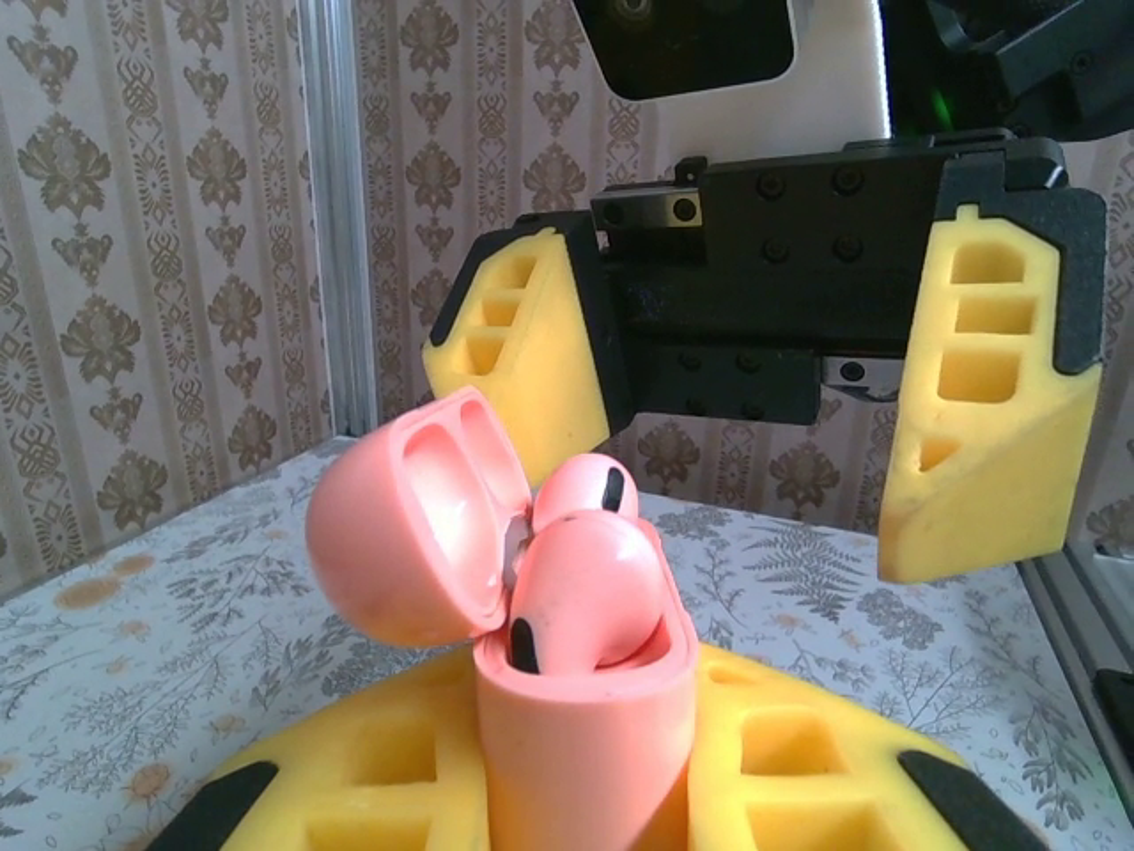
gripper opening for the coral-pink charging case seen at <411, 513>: 2.0 cm
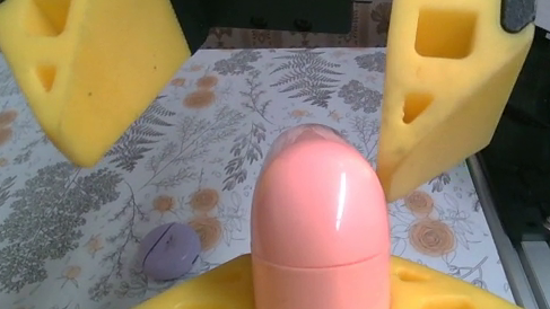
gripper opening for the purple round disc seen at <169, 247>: 4.8 cm
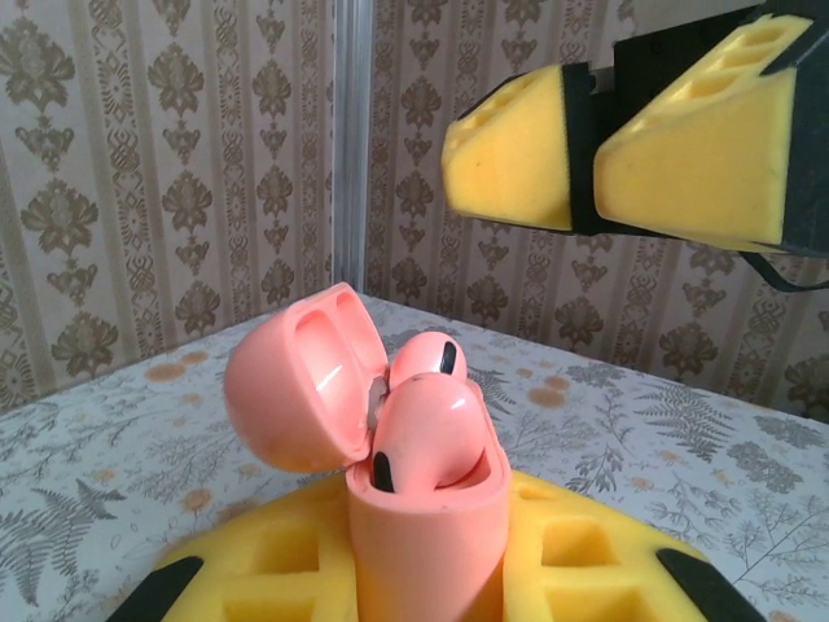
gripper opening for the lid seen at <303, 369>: 2.0 cm
